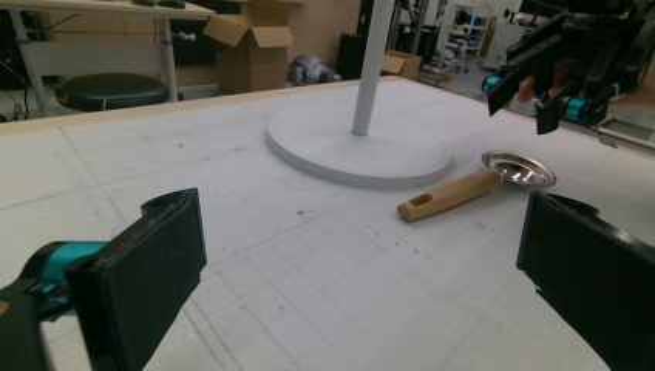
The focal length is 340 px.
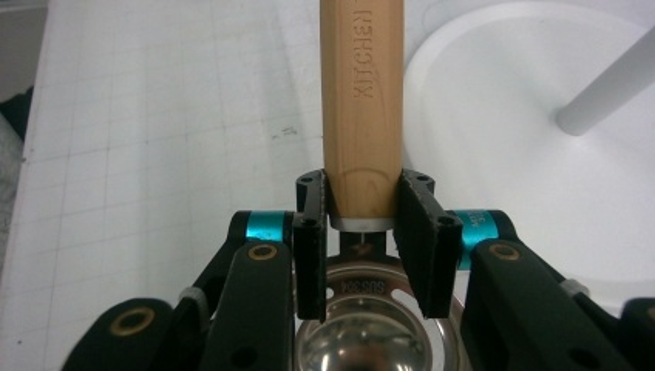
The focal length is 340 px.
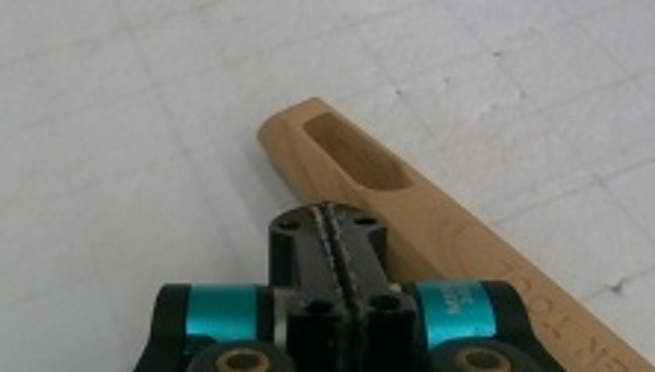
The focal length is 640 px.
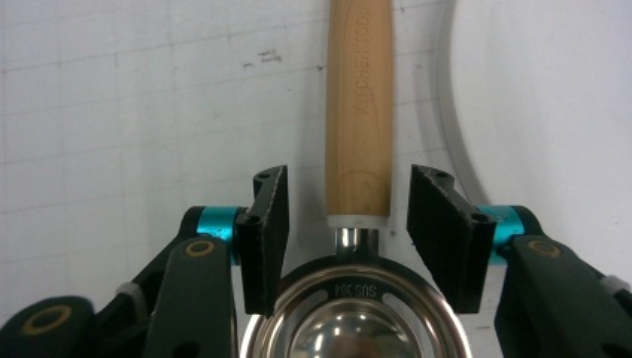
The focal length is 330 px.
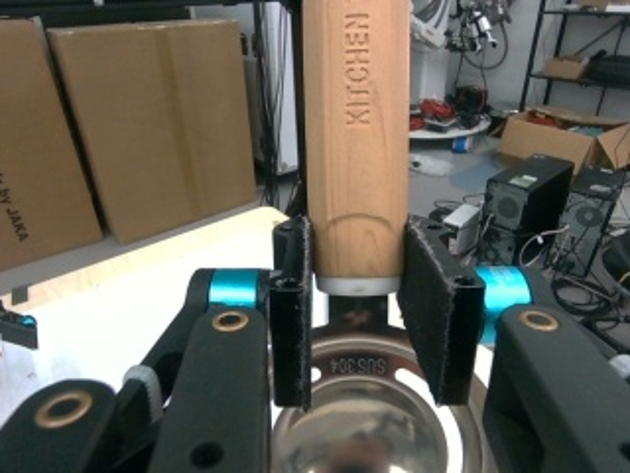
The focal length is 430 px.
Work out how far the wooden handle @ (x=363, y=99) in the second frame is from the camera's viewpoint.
about 9.3 cm
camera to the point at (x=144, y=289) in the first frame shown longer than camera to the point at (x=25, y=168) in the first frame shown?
no
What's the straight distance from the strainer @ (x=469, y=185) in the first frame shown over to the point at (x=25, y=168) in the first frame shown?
about 37.2 cm
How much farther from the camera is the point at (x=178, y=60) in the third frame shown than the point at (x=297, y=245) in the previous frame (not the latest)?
2.3 cm
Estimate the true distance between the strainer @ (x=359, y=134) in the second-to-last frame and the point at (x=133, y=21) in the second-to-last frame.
about 10.9 cm
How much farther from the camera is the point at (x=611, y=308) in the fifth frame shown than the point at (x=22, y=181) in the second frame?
120.1 cm
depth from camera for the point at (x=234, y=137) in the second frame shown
about 20.9 cm
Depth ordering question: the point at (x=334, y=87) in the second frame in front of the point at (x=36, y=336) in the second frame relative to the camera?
yes
